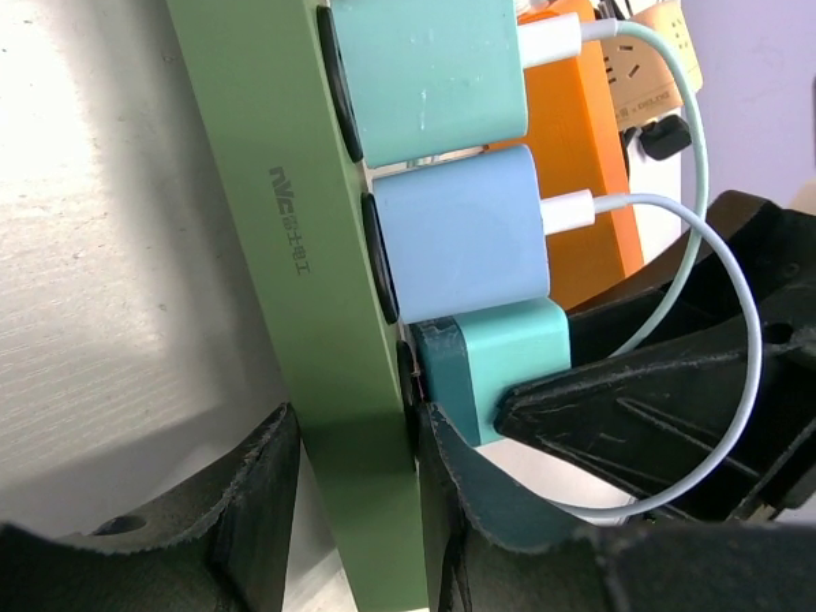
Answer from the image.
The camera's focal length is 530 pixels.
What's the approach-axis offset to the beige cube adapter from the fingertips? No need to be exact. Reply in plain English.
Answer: Estimated 21 cm.
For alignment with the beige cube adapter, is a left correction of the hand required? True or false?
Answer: False.
